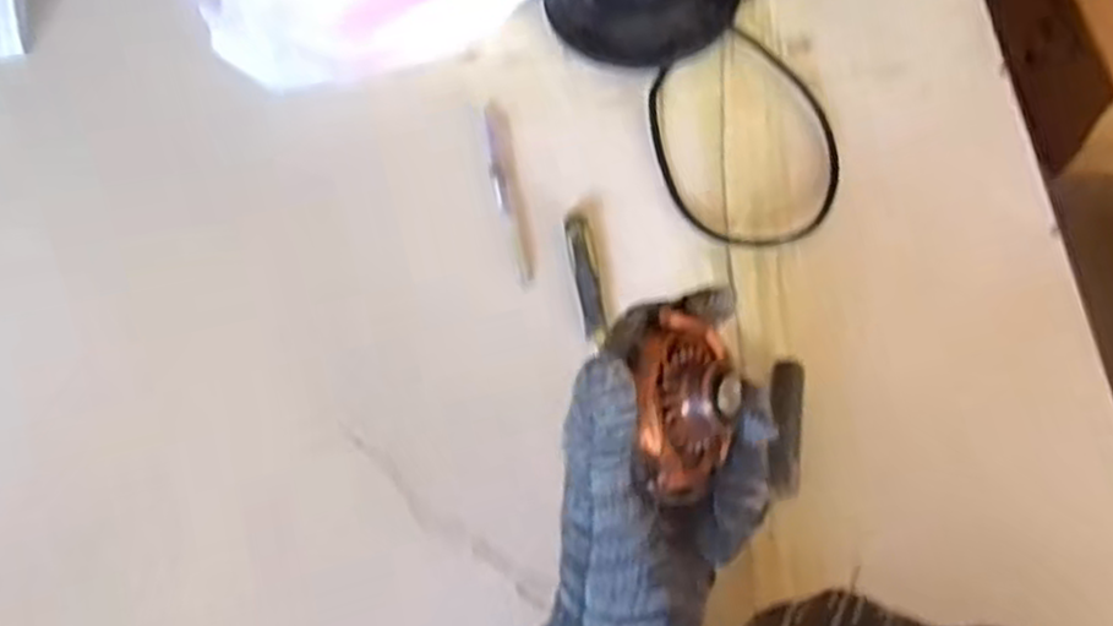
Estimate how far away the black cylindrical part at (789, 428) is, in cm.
52.7
